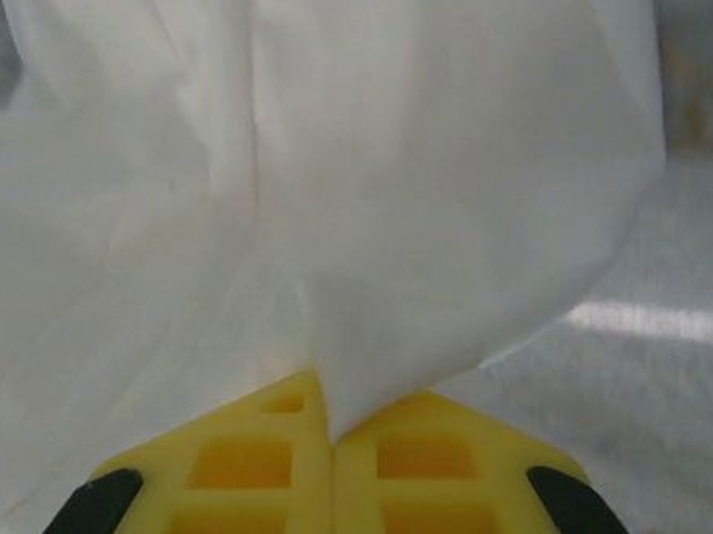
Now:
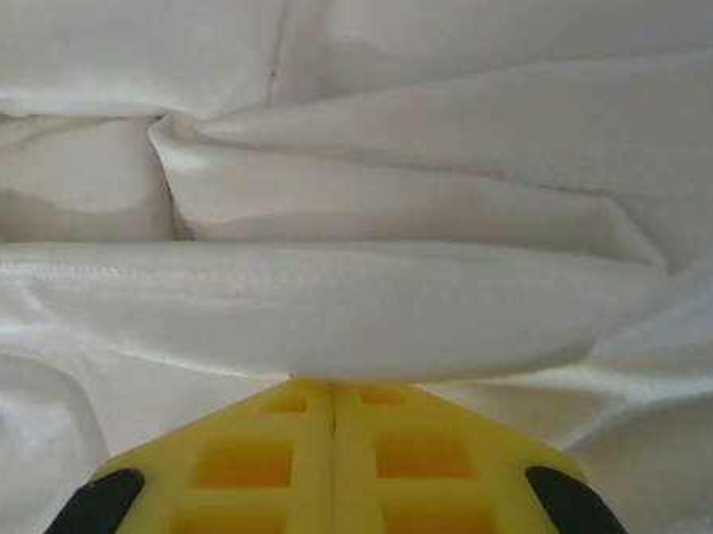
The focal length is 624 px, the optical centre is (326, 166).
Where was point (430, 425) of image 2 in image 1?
on the gripper
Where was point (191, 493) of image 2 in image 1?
on the gripper
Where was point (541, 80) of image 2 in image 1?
out of view
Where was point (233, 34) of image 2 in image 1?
out of view
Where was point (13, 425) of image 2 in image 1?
out of view
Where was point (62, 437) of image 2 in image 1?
out of view
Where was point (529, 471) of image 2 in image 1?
on the gripper
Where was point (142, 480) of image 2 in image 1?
on the gripper
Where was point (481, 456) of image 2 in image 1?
on the gripper
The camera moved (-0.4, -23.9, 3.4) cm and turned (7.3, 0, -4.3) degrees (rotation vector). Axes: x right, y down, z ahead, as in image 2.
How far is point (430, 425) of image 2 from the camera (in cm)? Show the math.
Match in image 1: it moves with the camera, so can't triangulate
Estimated depth ≈ 7.3 cm
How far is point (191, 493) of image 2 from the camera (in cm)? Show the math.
Match in image 1: it moves with the camera, so can't triangulate
Estimated depth ≈ 6.0 cm
